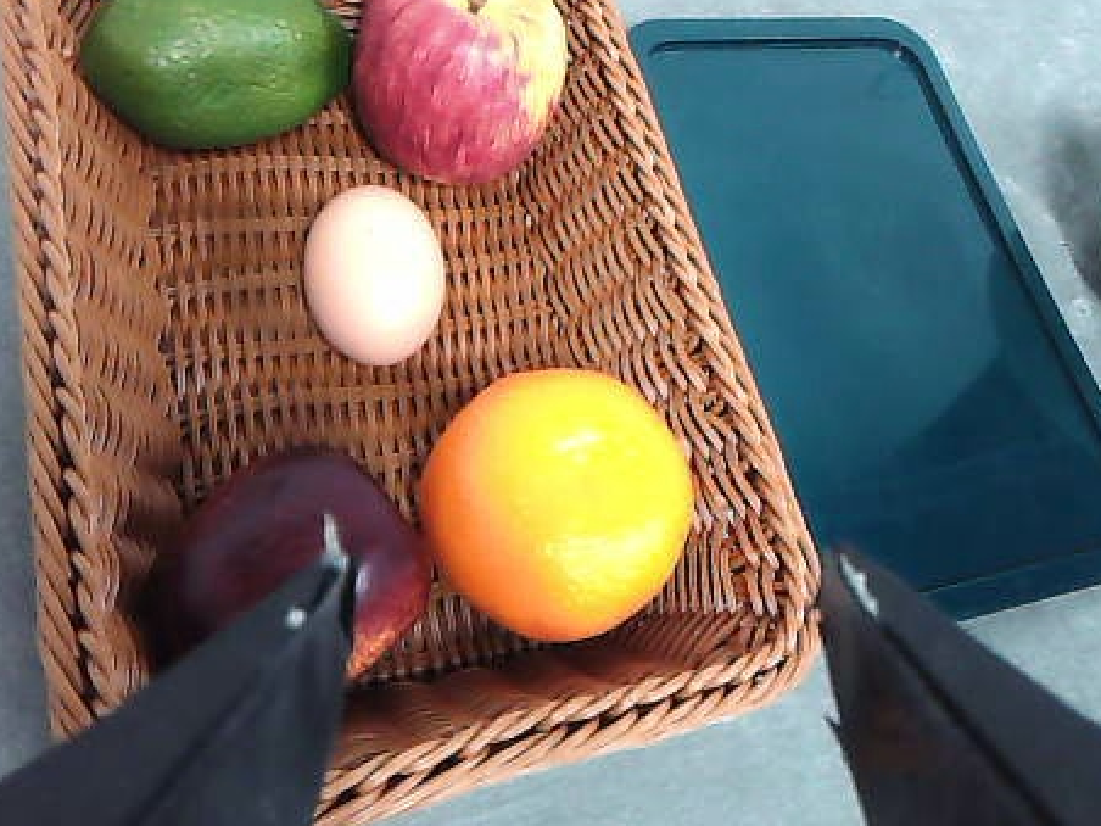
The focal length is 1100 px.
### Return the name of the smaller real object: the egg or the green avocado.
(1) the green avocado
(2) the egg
2

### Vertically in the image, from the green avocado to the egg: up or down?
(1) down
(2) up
1

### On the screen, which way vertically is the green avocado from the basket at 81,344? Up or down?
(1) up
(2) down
1

